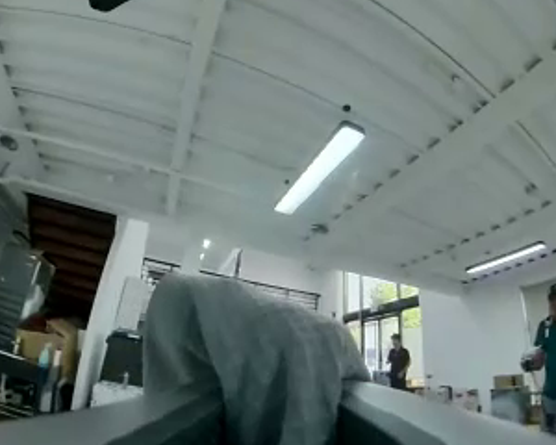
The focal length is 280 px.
[request] Please tell me the depth of point column 336, row 28 as seen from the camera. Use m. No need to be exact.
[reply] 1.5
[request] What's the camera depth reading for point column 110, row 214? Use m. No need to be exact.
[reply] 3.7
[request] Taking point column 86, row 30 as the reference, how far behind it is point column 126, row 195 in depth? Use m. No need to be exact.
[reply] 1.7
[request] Can you tell how far point column 456, row 69 is from the camera? Use m. No need to be exact.
[reply] 1.6
